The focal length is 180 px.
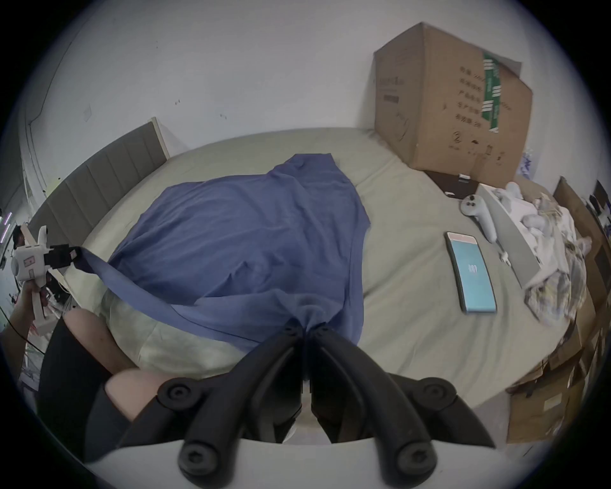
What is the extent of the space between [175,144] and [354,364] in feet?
5.268

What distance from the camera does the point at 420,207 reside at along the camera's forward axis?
34.4 cm

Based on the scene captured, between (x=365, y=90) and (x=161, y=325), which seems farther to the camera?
(x=365, y=90)

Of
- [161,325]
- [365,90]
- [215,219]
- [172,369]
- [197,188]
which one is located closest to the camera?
[172,369]

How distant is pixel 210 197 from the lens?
1.323 ft

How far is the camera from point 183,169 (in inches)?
26.73

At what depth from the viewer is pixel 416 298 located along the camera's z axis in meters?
0.211

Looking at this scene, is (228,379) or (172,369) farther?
(172,369)

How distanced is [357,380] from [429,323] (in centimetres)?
20.1

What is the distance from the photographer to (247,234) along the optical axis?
1.000 ft

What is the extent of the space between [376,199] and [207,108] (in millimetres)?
1214

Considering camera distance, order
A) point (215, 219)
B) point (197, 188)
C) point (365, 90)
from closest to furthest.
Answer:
1. point (215, 219)
2. point (197, 188)
3. point (365, 90)

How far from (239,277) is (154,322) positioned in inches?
6.76

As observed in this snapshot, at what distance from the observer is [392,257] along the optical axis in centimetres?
26.1

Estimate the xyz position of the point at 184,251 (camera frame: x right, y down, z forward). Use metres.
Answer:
(-0.223, 0.013, 0.287)

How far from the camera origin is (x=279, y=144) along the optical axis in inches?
28.13

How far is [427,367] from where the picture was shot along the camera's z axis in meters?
0.148

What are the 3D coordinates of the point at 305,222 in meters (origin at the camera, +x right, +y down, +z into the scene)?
(-0.001, -0.039, 0.314)

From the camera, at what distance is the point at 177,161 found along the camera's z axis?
2.815 feet

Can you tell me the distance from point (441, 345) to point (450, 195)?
39.8 cm

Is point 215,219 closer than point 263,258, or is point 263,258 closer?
point 263,258

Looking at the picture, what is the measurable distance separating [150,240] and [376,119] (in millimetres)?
1143

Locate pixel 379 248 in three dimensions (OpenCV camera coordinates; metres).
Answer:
(0.119, 0.006, 0.275)
